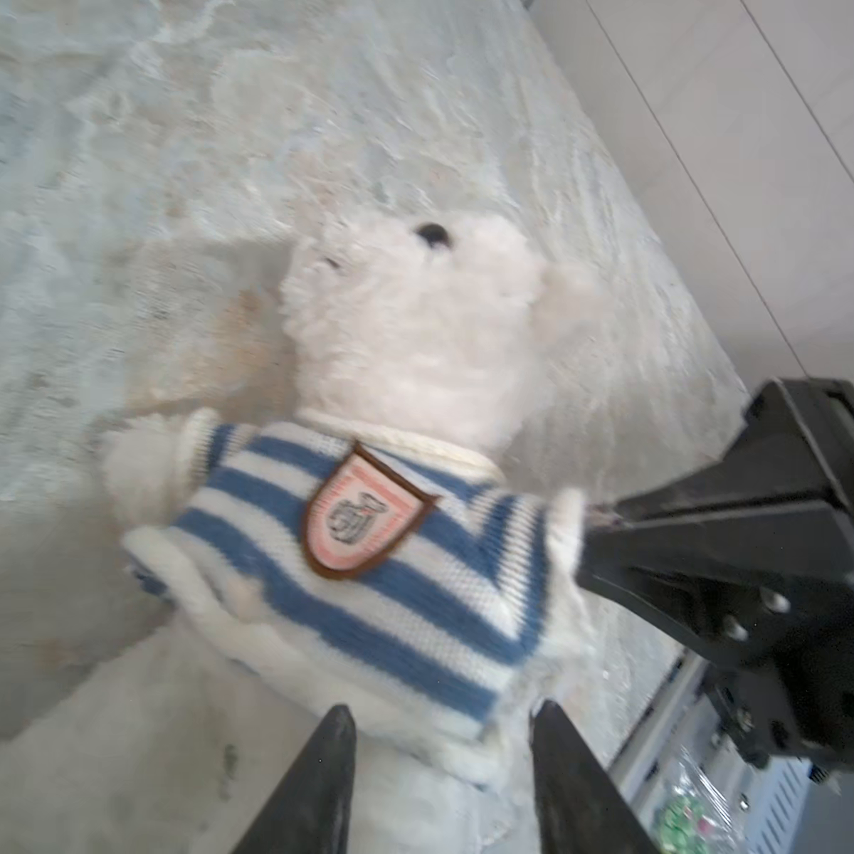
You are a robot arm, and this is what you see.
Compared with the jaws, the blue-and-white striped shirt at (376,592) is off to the left.
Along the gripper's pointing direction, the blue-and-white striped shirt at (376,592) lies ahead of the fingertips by 4.0 cm.
